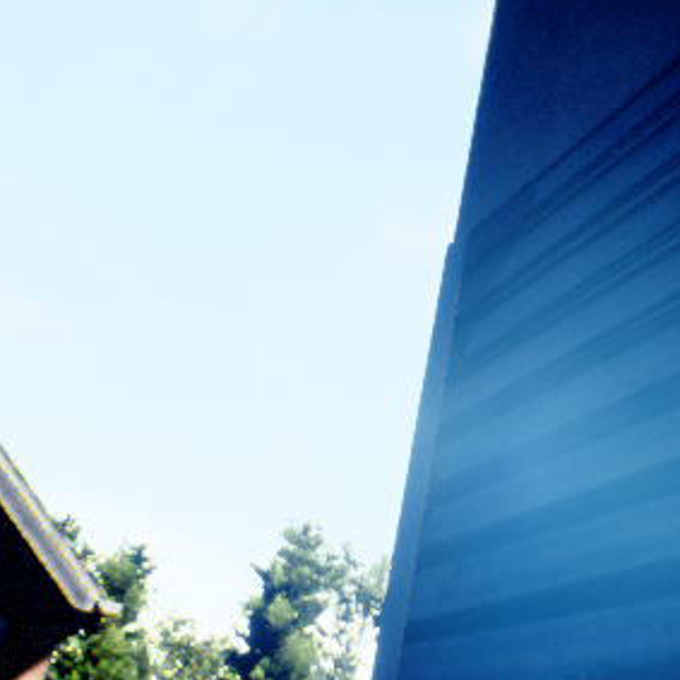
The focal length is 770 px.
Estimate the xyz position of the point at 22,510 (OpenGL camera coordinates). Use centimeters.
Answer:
(-359, -204, -947)

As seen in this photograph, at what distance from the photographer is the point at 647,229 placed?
2060 mm

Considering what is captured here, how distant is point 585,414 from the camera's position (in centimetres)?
195

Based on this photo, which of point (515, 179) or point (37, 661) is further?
point (37, 661)

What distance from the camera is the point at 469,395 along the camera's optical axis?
8.39 ft

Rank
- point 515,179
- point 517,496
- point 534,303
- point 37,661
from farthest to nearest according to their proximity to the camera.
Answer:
1. point 37,661
2. point 515,179
3. point 534,303
4. point 517,496

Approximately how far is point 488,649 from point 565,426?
0.63m

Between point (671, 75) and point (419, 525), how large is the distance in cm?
159

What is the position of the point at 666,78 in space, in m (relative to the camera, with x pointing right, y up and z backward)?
(1.00, 0.79, -2.31)

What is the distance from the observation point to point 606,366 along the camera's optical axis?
1.95 m

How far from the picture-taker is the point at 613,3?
2857 millimetres

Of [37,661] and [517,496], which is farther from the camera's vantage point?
[37,661]

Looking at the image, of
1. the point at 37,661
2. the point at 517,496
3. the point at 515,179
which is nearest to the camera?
the point at 517,496

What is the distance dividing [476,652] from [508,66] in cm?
265

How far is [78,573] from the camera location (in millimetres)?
9336

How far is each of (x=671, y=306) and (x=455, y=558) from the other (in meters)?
0.96

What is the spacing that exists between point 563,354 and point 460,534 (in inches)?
24.4

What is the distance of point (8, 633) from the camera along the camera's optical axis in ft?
30.5

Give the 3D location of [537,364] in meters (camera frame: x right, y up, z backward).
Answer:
(0.61, -0.07, -2.27)

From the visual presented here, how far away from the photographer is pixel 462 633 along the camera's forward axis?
2.01m

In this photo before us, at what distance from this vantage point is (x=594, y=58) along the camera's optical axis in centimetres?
280

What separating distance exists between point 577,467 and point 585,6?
2.05 meters
